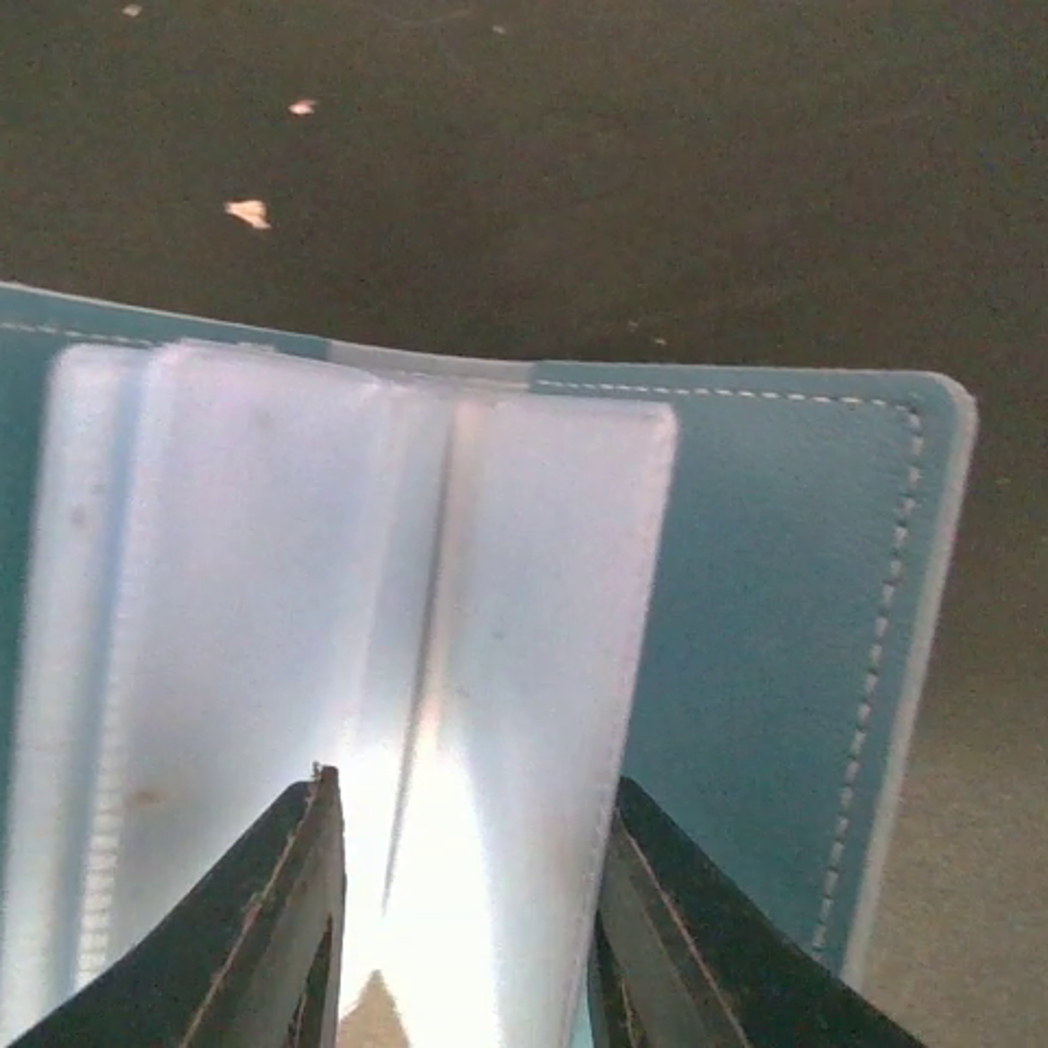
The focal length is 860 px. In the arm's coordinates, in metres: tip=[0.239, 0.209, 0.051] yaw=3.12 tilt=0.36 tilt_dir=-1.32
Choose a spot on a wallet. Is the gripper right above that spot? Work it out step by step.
Wallet: at (798, 518)
Where the gripper would land: (461, 823)
Offset right in the picture: about 0.035 m
Offset up in the picture: about 0.035 m
Picture right, in the arm's axes = (cos(yaw), sin(yaw)) = (cos(3.12), sin(3.12)) = (-1.000, 0.022)
Picture up, in the arm's axes = (-sin(yaw), cos(yaw)) = (-0.022, -1.000)
Move = offset right * picture right + offset up * picture up = 0.035 * (-1.000, 0.022) + 0.035 * (-0.022, -1.000) = (-0.036, -0.034) m
New position = tip + move = (0.239, 0.209) + (-0.036, -0.034) = (0.203, 0.175) m
Length of the move = sqrt((-0.036)^2 + (-0.034)^2) = 0.050 m
Lined up (within 0.02 m)? 0.050 >= 0.02, so no
